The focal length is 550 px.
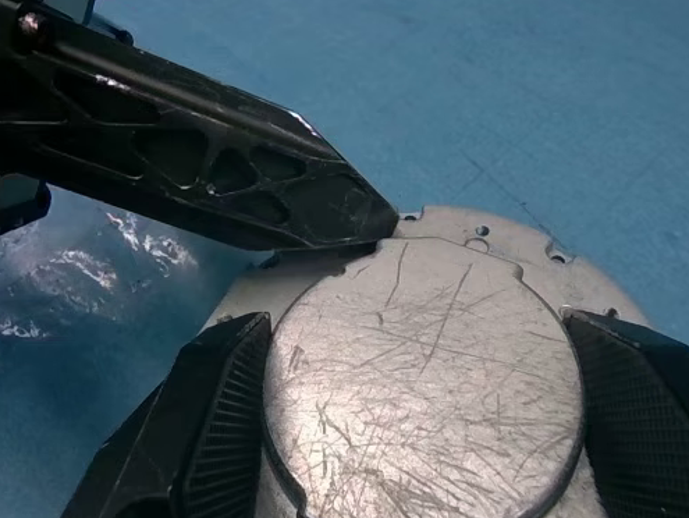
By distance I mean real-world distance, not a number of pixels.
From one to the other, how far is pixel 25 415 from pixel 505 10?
24.9 cm

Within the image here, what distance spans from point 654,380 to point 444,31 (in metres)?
0.21

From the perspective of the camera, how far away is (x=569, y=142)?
0.21 metres

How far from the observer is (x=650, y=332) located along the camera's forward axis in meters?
0.09

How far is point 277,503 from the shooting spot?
83 mm

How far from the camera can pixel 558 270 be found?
0.11 metres

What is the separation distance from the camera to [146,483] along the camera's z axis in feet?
0.20

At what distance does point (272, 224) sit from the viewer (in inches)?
4.36

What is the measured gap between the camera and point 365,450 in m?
0.09

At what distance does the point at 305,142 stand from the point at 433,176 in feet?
0.33

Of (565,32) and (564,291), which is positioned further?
(565,32)

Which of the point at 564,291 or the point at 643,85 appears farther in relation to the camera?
the point at 643,85

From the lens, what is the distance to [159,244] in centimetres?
17.2

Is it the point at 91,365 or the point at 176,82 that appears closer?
the point at 176,82

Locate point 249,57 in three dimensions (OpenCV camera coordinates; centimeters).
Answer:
(-4.0, -8.4, 23.2)

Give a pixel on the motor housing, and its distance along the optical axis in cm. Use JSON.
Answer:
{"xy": [501, 262], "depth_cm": 10.9}

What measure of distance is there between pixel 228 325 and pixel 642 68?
0.22m

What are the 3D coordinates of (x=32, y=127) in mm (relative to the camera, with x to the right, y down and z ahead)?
(-52, -22, 93)
